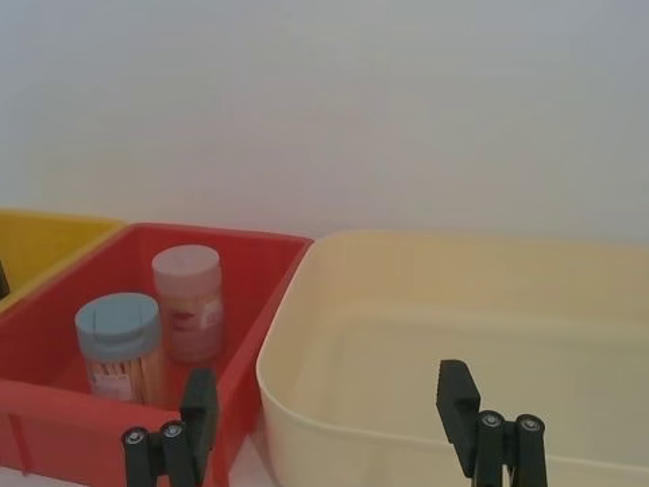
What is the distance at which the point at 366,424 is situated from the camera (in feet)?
1.115

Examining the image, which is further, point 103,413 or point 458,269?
point 458,269

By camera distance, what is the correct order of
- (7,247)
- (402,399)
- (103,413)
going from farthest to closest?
1. (7,247)
2. (402,399)
3. (103,413)

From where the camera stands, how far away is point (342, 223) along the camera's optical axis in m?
0.494

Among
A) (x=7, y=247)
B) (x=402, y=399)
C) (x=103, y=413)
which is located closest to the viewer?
(x=103, y=413)

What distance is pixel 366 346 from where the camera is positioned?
412 millimetres

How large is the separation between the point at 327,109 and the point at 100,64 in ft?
0.704

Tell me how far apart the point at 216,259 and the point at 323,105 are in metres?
0.170

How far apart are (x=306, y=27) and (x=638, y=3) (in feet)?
0.808

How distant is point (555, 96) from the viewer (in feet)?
1.439

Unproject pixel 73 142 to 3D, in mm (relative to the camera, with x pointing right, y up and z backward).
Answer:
(-247, 100, -513)

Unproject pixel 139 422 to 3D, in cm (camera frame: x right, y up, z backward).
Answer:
(-9.0, -8.7, -25.1)

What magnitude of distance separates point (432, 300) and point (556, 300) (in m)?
0.098

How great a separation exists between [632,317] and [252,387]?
0.312 meters

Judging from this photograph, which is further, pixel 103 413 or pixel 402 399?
pixel 402 399

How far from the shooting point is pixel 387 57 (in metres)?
0.437

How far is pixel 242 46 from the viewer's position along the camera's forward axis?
450mm

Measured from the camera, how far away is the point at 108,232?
459 millimetres

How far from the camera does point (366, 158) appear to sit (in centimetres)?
47.3

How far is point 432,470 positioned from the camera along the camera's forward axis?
0.742 ft

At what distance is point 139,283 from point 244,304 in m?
0.100

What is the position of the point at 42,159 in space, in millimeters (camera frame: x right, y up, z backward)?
(-285, 85, -525)

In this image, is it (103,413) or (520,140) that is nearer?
(103,413)
